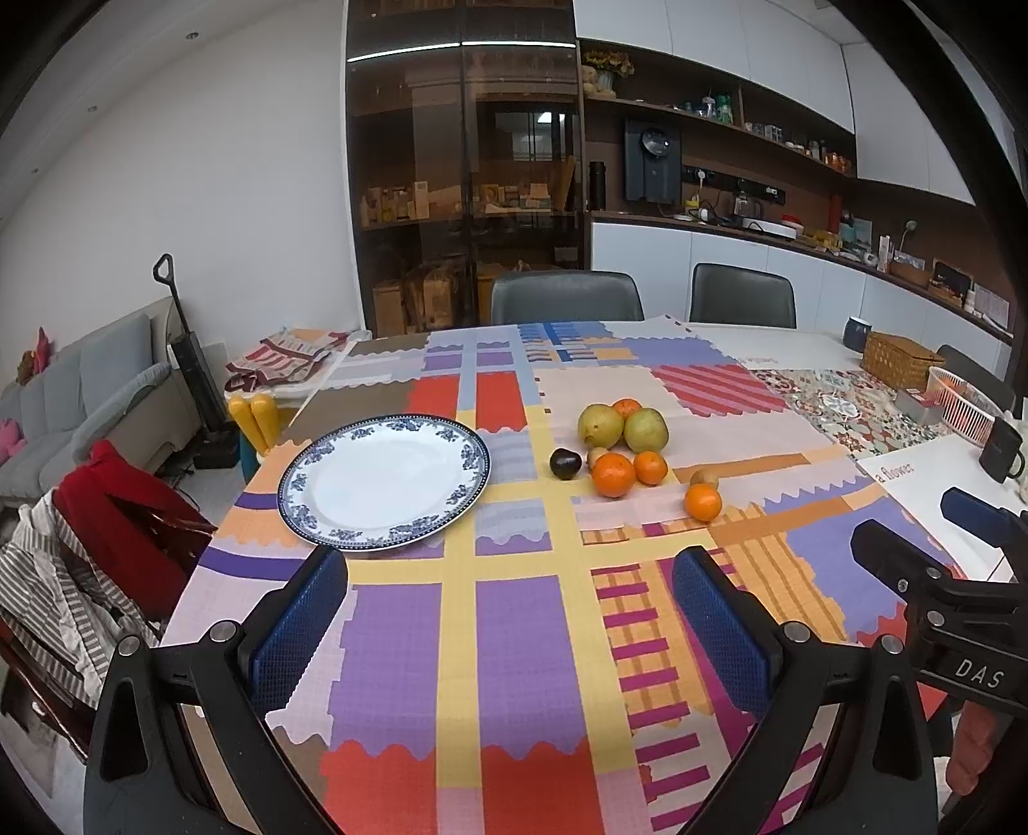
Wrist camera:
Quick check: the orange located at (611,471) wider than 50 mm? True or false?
False.
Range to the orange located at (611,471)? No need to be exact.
Around 339 mm.
